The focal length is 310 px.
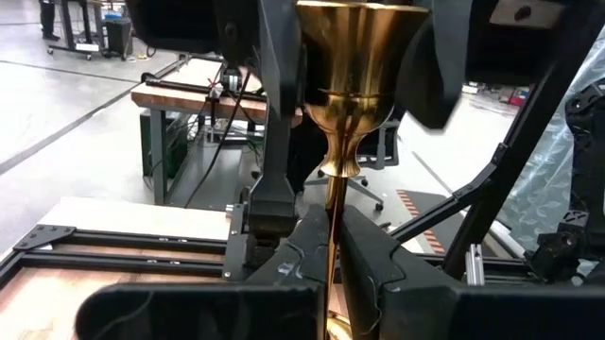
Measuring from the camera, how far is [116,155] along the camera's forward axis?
2535 millimetres

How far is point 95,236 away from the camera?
0.550 meters

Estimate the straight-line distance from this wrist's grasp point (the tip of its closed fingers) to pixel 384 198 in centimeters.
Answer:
243.2

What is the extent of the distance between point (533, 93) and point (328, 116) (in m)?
0.505

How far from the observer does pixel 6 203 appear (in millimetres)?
1837

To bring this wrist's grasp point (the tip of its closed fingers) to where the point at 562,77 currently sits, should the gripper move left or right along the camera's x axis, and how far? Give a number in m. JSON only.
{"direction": "right", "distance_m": 0.356}

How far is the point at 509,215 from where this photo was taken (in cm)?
284.2

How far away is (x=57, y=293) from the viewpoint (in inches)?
18.10

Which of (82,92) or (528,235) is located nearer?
(528,235)

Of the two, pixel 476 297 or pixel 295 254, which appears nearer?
pixel 476 297

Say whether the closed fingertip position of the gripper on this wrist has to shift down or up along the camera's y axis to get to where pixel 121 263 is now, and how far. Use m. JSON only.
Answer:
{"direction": "down", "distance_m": 0.134}

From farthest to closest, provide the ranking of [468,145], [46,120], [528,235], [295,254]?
[468,145] → [46,120] → [528,235] → [295,254]

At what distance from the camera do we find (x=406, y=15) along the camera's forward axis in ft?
0.242

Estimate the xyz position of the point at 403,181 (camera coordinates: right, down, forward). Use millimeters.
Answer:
(889, 84, 2770)

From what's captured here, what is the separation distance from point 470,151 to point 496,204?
10.713 feet

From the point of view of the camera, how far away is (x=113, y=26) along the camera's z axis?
4192 mm

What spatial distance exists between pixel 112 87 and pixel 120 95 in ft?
1.303

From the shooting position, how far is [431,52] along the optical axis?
0.080 metres

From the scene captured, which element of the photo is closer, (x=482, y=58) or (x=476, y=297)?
(x=476, y=297)

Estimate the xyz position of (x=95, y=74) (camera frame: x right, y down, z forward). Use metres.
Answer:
(-2.903, -1.368, 4.208)

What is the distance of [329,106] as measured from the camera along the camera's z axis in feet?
0.294

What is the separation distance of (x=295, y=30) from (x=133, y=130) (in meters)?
3.379

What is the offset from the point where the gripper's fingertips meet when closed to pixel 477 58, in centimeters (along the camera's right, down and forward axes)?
(7.4, -7.5, 3.8)

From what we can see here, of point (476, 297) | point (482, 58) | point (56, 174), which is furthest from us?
point (56, 174)

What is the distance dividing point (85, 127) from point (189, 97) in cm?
205.2

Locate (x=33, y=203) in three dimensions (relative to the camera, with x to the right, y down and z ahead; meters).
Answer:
(-1.683, 0.192, 1.878)

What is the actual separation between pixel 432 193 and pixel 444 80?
2820mm
